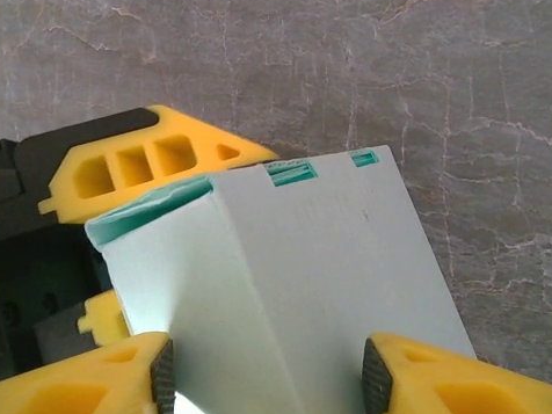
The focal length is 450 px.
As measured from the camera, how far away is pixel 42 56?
0.920 feet

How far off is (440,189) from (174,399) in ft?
0.36

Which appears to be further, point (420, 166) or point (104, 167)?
point (420, 166)

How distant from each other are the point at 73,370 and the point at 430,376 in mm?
57

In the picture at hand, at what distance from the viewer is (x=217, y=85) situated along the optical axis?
204 millimetres

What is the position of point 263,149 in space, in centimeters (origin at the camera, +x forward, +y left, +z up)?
(12.9, 0.4, 1.7)

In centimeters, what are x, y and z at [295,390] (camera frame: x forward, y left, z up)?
(8.2, -0.3, -3.3)

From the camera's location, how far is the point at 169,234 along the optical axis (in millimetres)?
90

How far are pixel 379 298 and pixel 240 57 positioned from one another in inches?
4.94

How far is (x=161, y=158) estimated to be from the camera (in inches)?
4.95

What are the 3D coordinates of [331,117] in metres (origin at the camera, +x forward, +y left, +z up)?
(0.175, -0.021, 0.035)

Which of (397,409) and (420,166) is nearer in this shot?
(397,409)

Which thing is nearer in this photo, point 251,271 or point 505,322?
point 251,271

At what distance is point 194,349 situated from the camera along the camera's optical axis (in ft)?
0.30

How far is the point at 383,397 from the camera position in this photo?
0.265 feet

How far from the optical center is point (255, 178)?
93 mm

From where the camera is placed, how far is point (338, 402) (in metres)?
0.09

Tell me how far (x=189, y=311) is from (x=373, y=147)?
0.289ft

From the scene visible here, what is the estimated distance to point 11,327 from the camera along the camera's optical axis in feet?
0.39

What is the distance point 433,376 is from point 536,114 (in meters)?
0.10

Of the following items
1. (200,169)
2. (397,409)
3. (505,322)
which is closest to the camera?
(397,409)

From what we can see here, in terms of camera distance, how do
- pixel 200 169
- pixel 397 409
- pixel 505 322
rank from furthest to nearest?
pixel 505 322
pixel 200 169
pixel 397 409
